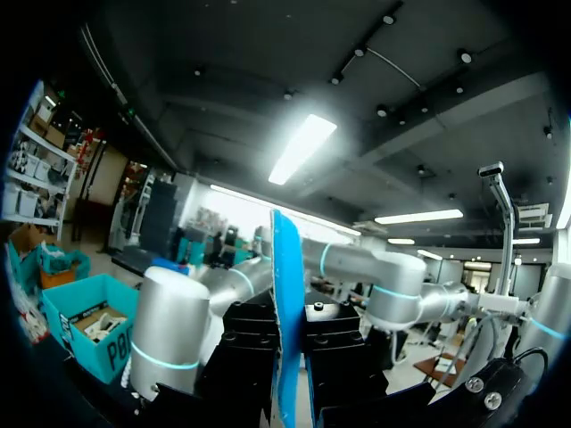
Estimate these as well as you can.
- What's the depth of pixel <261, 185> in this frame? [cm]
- roughly 597.4 cm
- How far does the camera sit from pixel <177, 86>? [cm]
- roughly 203.3 cm
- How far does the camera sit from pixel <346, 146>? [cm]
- roughly 293.4 cm
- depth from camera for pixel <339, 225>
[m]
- roughly 6.391 m
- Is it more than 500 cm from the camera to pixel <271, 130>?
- nope
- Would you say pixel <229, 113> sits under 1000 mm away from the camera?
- nope
